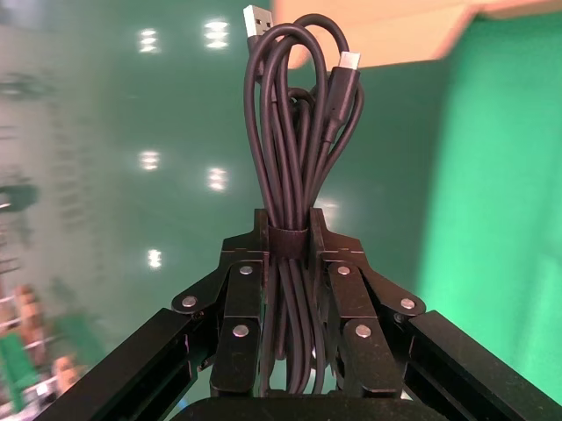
[INFO] farther from lens, point <294, 163> or point <530, 317>: point <530, 317>
[INFO] closer to viewer point <409, 272> vs point <201, 315>: point <201, 315>
[INFO] more distant of point <239, 317> / point <475, 45>: point <475, 45>
[INFO] 3D distance between point <294, 163> and point <239, 317>: 0.071 m
[INFO] point <452, 184> observed depth: 0.410 m
